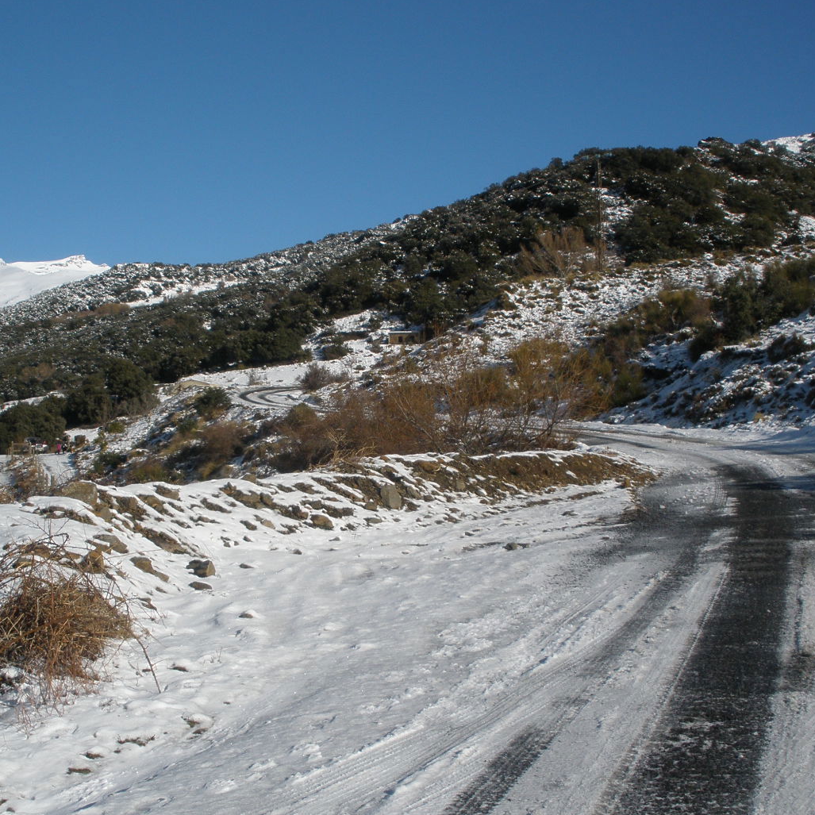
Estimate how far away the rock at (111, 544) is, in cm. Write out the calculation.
Edge pixels: (99, 533), (126, 552)
True size ≈ 32.6 cm
Size in pixels = √((126 - 99)² + (552 - 533)²) = 33 px
Focal length ≈ 750 px
Depth = focal length · true size / size in pixels = 750 · 32.6 / 33 = 740.9 cm
